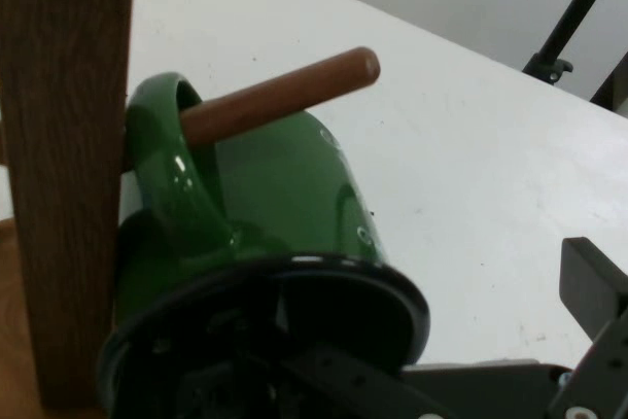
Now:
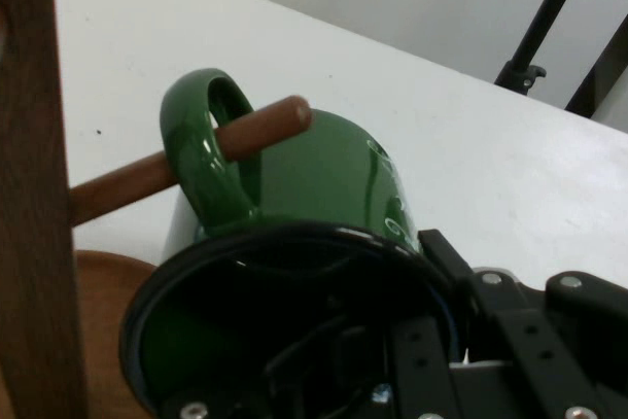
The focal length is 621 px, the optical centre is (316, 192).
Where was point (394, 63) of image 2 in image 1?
[425, 46]
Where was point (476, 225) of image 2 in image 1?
[502, 213]
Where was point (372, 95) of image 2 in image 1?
[401, 76]
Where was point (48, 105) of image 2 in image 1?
[116, 31]
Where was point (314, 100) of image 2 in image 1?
hidden
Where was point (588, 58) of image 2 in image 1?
[614, 57]
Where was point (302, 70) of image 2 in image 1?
[332, 47]
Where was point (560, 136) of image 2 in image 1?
[590, 129]
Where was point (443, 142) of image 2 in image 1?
[471, 128]
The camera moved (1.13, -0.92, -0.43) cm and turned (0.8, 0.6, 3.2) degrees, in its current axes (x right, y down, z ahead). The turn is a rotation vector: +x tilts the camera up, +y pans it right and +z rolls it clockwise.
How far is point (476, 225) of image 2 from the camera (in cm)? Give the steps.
In image 1: (502, 213)
Lens distortion: small
Without the rotation = (502, 213) rotated by (-0.8, -0.6, -3.2) degrees = (496, 211)
Disparity in x = 496 − 476 = 20 px
Pixels from centre = 496 − 316 = 180 px
Depth = (focal length × move right − pixels from centre × move ahead) / disparity = (621 × 1.13 − 180 × (-0.43)) / 20 = (701.73 − (-77.4)) / 20 = 779.13 / 20 = 39.0 cm
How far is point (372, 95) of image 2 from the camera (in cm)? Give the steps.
In image 1: (401, 76)
Lens distortion: small
Without the rotation = (401, 76) rotated by (-0.8, -0.6, -3.2) degrees = (388, 81)
Disparity in x = 388 − 372 = 16 px
Pixels from centre = 388 − 316 = 72 px
Depth = (focal length × move right − pixels from centre × move ahead) / disparity = (621 × 1.13 − 72 × (-0.43)) / 16 = (701.73 − (-30.96)) / 16 = 732.69 / 16 = 45.8 cm
